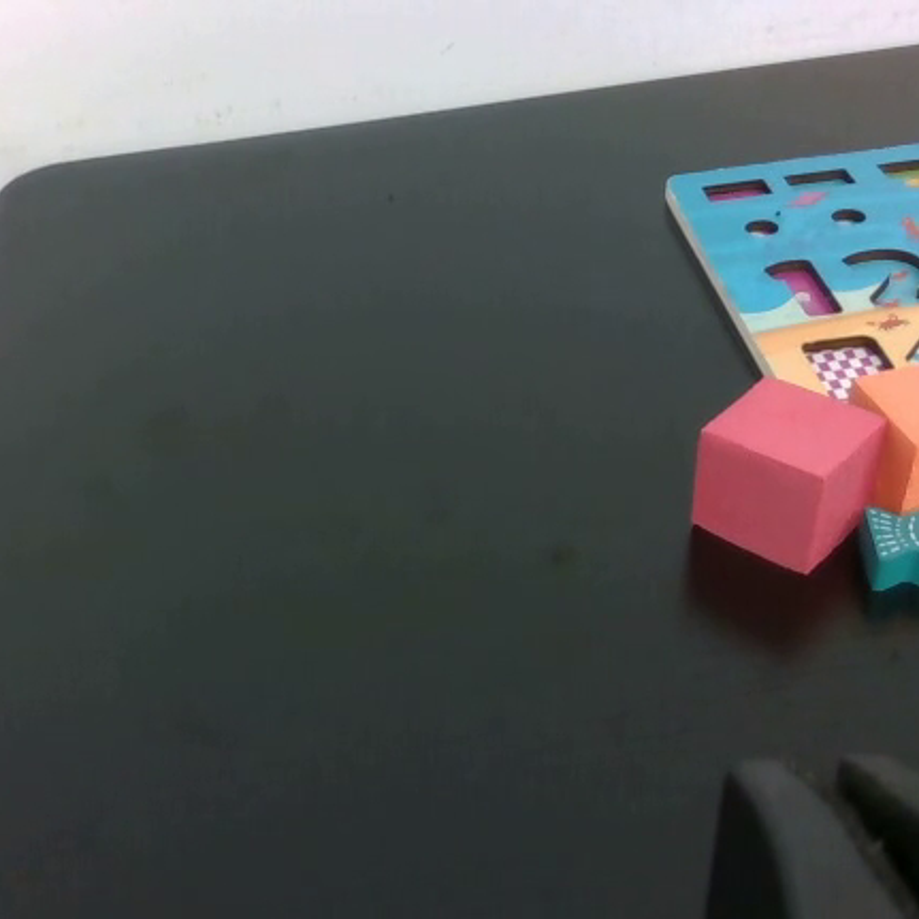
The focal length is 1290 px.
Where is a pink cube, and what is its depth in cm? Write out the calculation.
Pixel: (787, 474)
Opposite edges: (699, 443), (867, 504)
Span in the image = √((867 - 699)² + (504 - 443)²) = 179 px
True span ≈ 5.0 cm
Distance = focal length × true span / span in the image = 1290 × 5.0 / 179 = 36.0 cm
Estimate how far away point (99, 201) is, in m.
0.60
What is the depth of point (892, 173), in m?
0.53
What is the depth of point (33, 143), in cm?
63.6
